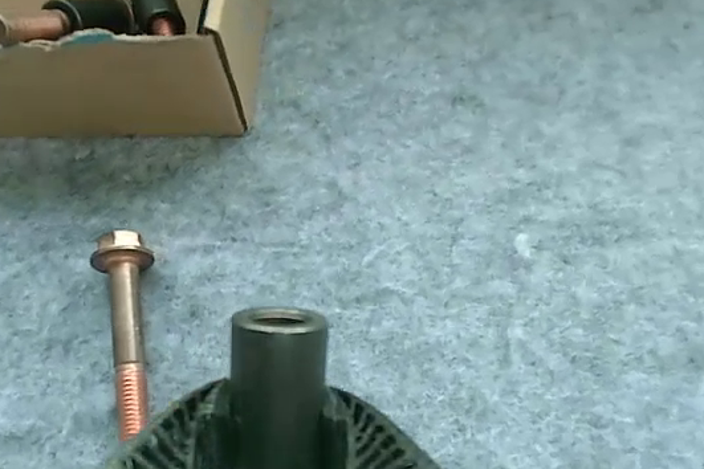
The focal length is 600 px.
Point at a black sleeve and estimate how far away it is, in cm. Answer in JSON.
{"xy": [276, 398], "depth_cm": 10.6}
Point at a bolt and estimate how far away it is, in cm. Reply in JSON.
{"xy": [123, 330], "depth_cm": 19.0}
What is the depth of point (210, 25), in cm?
18.2
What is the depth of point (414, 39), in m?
0.237
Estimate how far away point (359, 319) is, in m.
0.191
